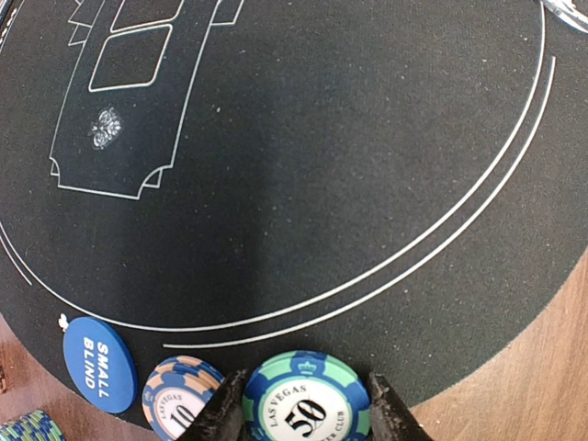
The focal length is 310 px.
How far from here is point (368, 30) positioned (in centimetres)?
9.9

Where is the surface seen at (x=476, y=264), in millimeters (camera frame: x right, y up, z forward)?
(58, -12, 92)

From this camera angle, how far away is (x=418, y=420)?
9.6 centimetres

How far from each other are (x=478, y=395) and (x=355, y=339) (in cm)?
5.6

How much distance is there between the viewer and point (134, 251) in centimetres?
11.2

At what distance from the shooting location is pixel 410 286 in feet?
0.314

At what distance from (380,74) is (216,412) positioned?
0.386 feet

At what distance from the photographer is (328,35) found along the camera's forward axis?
0.102 meters

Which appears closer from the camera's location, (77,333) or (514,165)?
(514,165)

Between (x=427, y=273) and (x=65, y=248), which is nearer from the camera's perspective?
(x=427, y=273)

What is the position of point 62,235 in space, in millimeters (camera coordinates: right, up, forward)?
(-118, -3, 121)

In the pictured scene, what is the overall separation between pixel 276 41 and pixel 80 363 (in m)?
0.169

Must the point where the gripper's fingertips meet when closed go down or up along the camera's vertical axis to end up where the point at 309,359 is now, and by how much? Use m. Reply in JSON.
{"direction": "up", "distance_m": 0.017}

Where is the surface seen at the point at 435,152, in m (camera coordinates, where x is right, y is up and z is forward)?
(0.045, 0.026, 0.095)

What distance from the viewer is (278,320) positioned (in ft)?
0.336

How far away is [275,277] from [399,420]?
6.0 centimetres

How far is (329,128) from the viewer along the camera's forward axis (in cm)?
10.1

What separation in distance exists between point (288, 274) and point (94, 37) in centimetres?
16.7

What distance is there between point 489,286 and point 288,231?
0.234 ft

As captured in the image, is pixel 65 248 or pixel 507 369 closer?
pixel 507 369

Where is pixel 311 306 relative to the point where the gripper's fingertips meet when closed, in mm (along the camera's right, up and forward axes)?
(2, 27, 8)

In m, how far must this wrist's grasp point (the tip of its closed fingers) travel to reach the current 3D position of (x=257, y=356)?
0.021

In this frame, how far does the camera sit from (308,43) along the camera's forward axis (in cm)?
10.3

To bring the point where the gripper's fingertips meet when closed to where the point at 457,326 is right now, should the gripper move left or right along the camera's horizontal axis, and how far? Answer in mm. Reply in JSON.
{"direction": "right", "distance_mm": 52}

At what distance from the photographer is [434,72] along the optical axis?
0.312 feet
